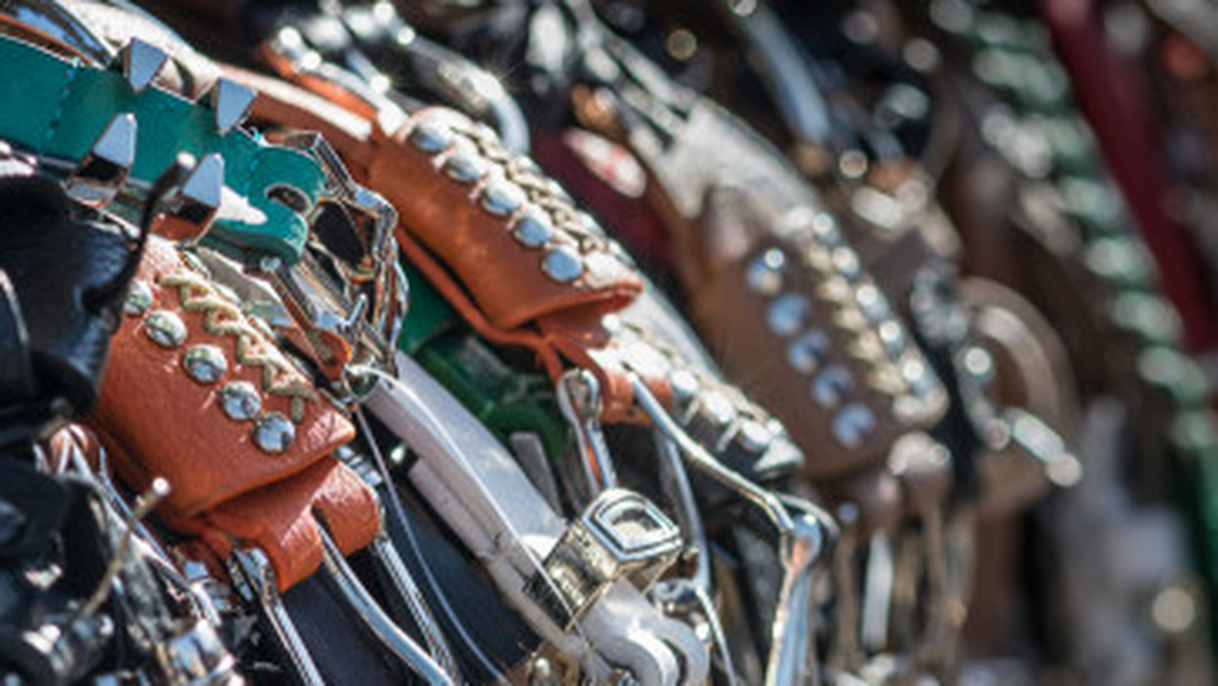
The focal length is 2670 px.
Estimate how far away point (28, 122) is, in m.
0.397
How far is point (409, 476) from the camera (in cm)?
42.9
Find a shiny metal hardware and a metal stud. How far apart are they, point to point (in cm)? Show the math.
Shiny metal hardware: pixel (791, 547), depth ≈ 44.5 cm
Metal stud: pixel (105, 165), depth ≈ 38.8 cm
Gap across the image ≈ 12.1 cm
Depth gap = 44.5 - 38.8 = 5.7 cm
Total distance = √(gap across the image² + depth gap²) = √(12.1² + 5.7²) = 13.4 cm
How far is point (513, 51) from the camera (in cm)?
53.1
